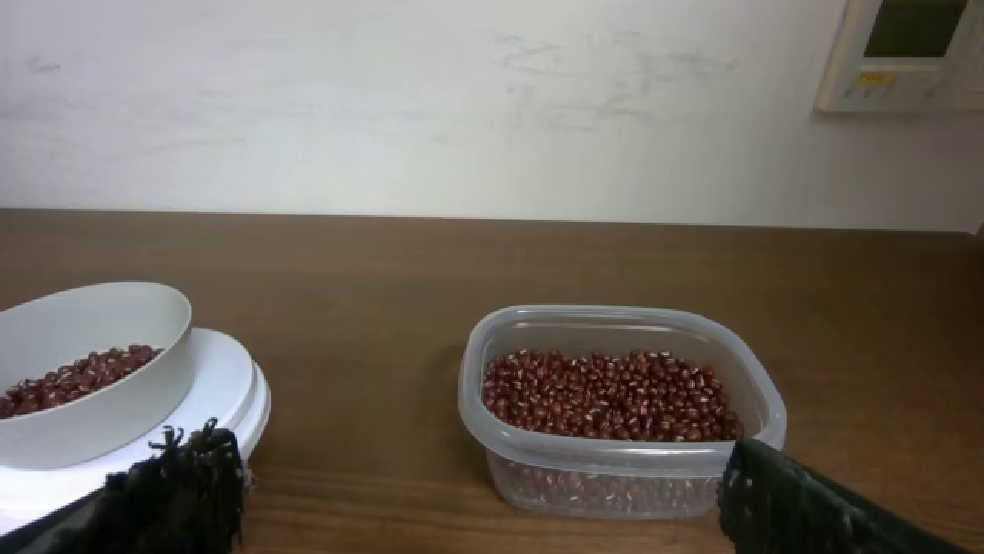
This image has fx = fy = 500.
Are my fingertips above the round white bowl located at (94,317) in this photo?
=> no
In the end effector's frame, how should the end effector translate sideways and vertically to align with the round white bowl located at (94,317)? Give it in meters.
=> left by 0.250; down by 0.083
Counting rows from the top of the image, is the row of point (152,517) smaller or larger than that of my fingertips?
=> larger
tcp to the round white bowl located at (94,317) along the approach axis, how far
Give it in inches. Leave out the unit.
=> 7.9
